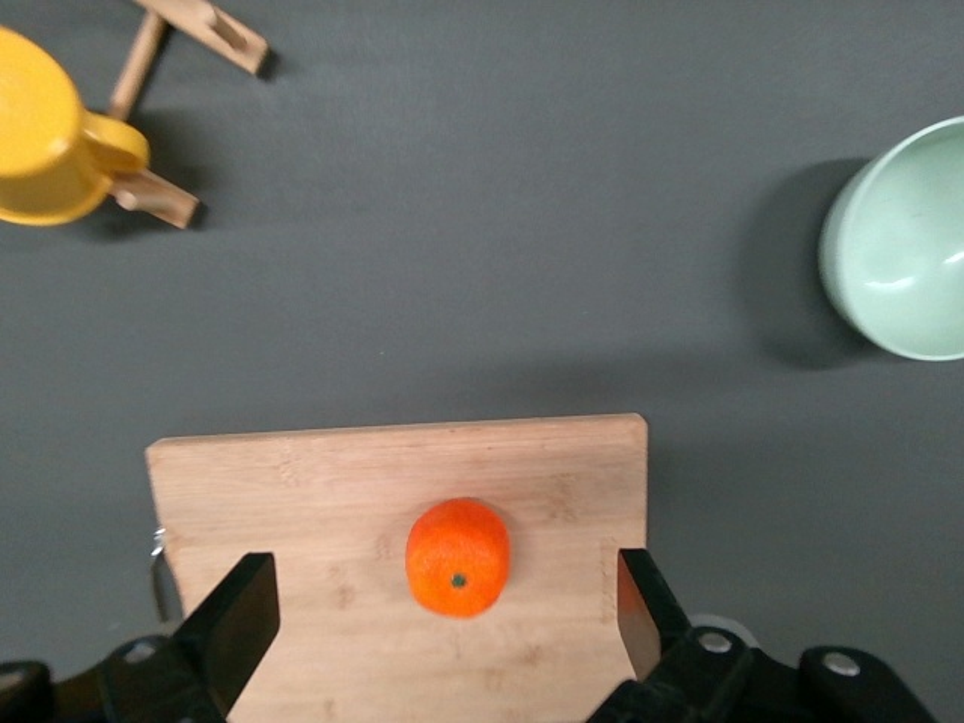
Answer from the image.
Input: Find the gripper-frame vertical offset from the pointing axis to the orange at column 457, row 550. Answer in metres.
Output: Shift 0.062 m down.
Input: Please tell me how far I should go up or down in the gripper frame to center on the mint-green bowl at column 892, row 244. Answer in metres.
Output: The gripper should go 0.123 m up.
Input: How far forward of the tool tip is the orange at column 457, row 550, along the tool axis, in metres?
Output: 0.178 m or so.
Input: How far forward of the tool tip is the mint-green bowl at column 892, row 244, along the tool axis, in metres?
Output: 0.220 m or so.
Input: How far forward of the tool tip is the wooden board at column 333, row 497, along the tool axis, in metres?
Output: 0.225 m or so.
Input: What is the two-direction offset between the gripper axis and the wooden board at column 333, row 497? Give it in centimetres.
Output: You'd move 9.3 cm left and 4.5 cm down.
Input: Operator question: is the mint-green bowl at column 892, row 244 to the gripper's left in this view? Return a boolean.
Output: false
